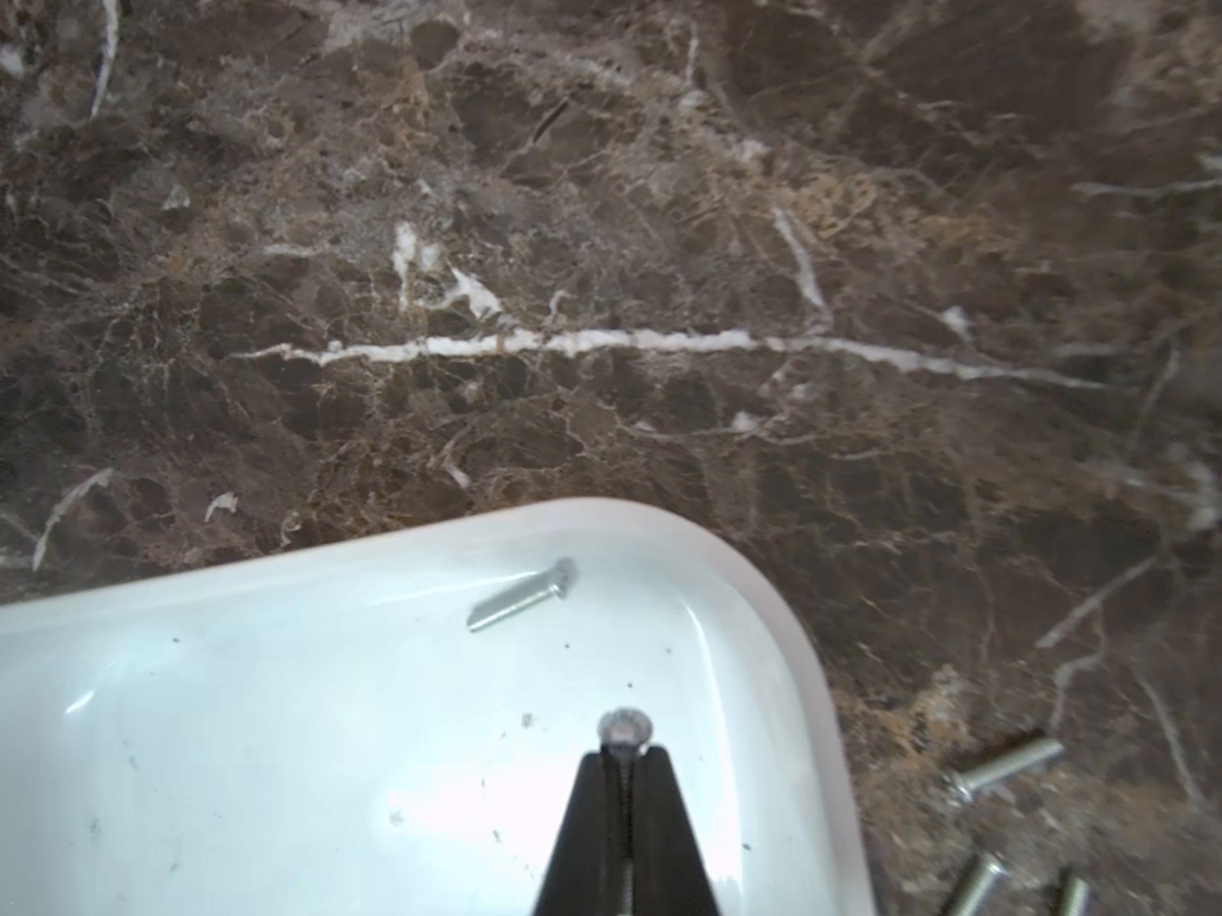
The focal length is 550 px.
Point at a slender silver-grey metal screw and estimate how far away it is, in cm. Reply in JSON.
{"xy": [547, 585], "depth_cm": 17.2}
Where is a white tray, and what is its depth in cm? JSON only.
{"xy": [234, 761], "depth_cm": 17.6}
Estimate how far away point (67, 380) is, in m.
0.189
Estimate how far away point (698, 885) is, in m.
0.066
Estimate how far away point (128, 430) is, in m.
0.186
